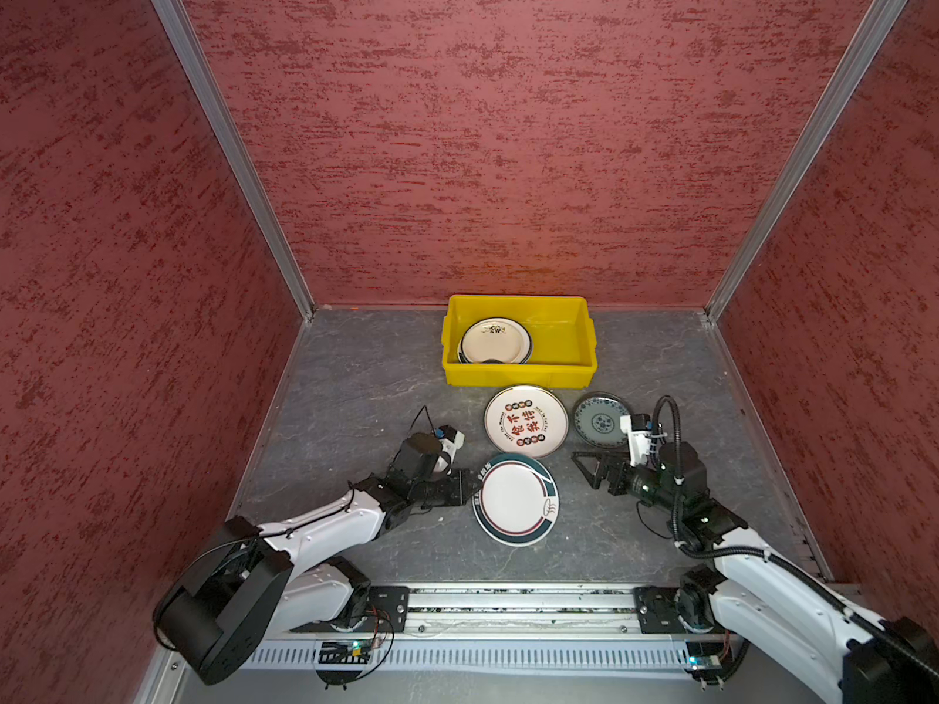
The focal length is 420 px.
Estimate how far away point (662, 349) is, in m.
1.163
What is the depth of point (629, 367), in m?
1.128
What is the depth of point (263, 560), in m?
0.432
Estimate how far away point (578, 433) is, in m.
0.977
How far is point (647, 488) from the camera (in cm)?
71.3
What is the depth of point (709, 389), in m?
1.077
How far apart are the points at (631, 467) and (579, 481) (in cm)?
19.5
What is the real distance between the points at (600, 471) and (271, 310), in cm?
88.5
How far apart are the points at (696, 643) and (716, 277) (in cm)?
90.4
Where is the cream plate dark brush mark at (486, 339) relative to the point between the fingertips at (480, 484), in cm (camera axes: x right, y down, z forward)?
0.9, -29.8, 25.5
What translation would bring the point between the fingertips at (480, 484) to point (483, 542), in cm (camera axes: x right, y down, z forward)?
0.7, 10.5, -2.7
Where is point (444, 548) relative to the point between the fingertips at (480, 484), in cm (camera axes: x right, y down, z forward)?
-6.9, 11.4, -3.1
